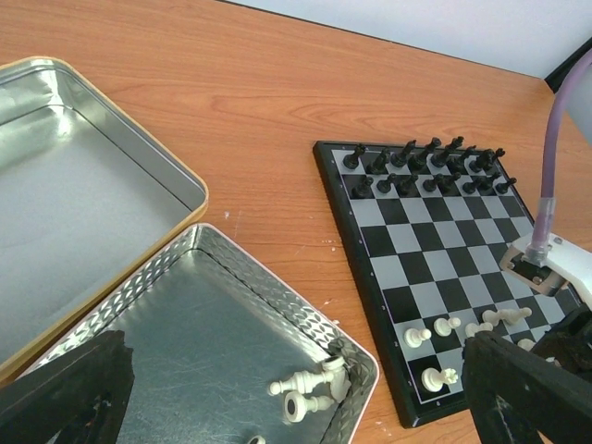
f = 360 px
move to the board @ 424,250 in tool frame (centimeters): right: 12.9 / down: 10.7 / forward: 25.2
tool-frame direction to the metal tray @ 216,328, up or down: down
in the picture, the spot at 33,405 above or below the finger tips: below
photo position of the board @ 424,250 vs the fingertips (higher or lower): higher
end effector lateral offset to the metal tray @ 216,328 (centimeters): left: 6.1
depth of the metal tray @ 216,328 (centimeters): 27.5
